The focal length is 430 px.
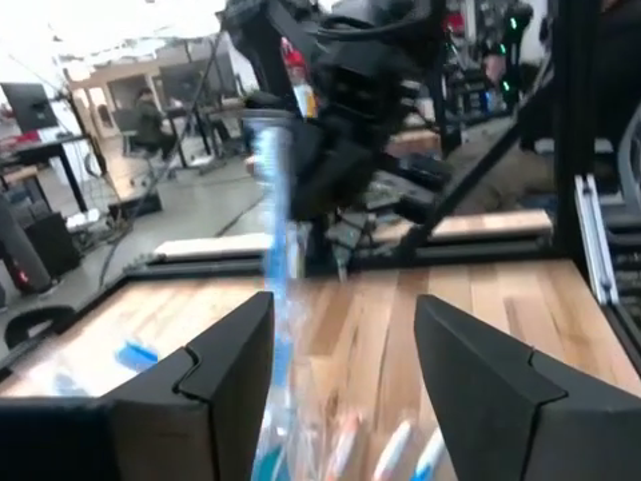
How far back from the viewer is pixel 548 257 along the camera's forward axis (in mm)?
591

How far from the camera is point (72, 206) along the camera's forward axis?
393.4 centimetres

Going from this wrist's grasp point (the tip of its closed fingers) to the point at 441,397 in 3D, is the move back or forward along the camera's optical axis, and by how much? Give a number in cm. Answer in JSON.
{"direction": "back", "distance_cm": 2.0}

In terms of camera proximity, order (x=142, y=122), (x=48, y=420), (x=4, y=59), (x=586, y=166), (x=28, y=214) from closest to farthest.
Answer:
1. (x=48, y=420)
2. (x=586, y=166)
3. (x=28, y=214)
4. (x=4, y=59)
5. (x=142, y=122)

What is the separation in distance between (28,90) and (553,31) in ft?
14.220

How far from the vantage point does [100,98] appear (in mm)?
4310

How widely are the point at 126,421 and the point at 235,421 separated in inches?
1.15

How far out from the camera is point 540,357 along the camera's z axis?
72 millimetres

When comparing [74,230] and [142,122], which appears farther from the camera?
[142,122]

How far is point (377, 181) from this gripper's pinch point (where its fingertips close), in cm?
24.6

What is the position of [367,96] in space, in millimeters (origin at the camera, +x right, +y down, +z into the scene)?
(35, -106, 320)

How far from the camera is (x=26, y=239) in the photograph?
2.920 m

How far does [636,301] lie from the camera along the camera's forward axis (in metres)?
0.577

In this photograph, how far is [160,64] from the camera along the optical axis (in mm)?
4521

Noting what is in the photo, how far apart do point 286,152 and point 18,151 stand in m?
4.110

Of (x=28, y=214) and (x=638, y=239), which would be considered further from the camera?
(x=28, y=214)

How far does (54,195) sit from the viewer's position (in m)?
3.825

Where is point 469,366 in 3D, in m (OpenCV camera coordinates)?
(0.026, 0.022, 0.077)

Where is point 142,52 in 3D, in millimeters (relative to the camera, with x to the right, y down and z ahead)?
(-1845, -1941, 4413)

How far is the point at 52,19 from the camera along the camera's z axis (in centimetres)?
398.9

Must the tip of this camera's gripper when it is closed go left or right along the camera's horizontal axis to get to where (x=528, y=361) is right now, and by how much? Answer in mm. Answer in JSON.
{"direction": "right", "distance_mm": 26}

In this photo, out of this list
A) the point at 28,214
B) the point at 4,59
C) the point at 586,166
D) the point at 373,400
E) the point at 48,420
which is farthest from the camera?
the point at 4,59

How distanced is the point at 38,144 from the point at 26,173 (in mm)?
318

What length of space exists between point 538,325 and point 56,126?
14.545ft

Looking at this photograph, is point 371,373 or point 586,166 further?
point 586,166

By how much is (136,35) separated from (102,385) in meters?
4.742

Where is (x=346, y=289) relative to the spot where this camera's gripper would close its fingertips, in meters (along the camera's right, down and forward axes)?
(0.030, 0.051, 0.520)
